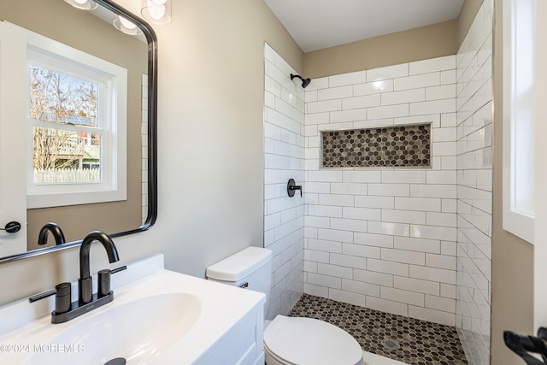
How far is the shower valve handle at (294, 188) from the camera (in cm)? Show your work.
Endpoints: (292, 178), (292, 197)
True size ≈ 16.6 cm
Apparent size = 197 − 178 = 19 px
Focal length ≈ 250 px
Distance = focal length × true size ÷ apparent size = 250 × 16.6 ÷ 19 = 218.4 cm
